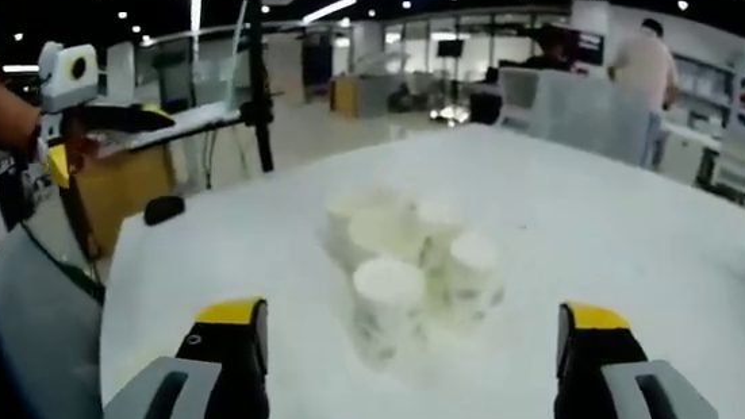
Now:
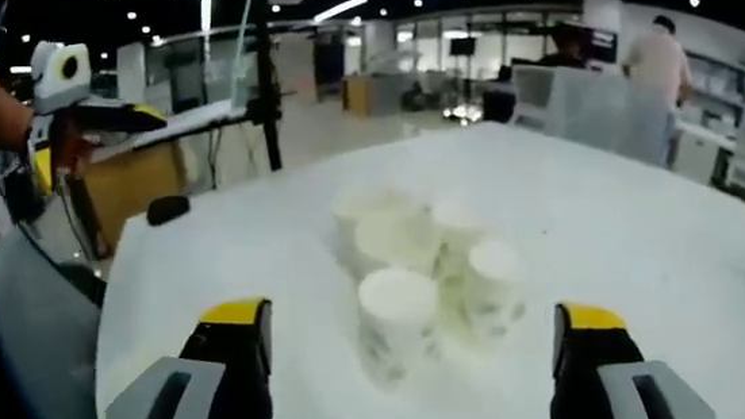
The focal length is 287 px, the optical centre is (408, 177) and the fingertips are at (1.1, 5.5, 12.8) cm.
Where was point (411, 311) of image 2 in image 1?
[399, 295]
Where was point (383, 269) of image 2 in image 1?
[373, 259]
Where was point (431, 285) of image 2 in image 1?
[418, 273]
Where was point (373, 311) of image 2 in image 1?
[368, 297]
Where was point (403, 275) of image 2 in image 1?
[392, 264]
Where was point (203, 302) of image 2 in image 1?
[200, 301]
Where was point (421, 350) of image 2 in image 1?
[408, 330]
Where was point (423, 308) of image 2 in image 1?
[412, 296]
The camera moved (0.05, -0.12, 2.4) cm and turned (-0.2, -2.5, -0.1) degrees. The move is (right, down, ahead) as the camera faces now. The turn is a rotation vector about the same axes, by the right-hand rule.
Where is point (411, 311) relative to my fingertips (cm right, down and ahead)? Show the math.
In image 1: (399, 295)
Lens distortion: too large to triangulate
Estimated depth: about 15.9 cm
Right of the camera: about 0.2 cm
Down from the camera: about 8.1 cm
From the fingertips = (right, down, depth) - fingertips = (0.2, 8.1, 15.9) - (1.1, 5.5, 12.8) = (-0.9, 2.6, 3.1) cm
Would the fingertips close on that exact spot? no
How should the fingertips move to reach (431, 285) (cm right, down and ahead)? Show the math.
In image 1: (418, 273)
Lens distortion: too large to triangulate
Estimated depth: about 17.9 cm
Right of the camera: about 1.6 cm
Down from the camera: about 7.1 cm
From the fingertips = (right, down, depth) - fingertips = (1.6, 7.1, 17.9) - (1.1, 5.5, 12.8) = (0.5, 1.6, 5.1) cm
Would the fingertips close on that exact spot? no
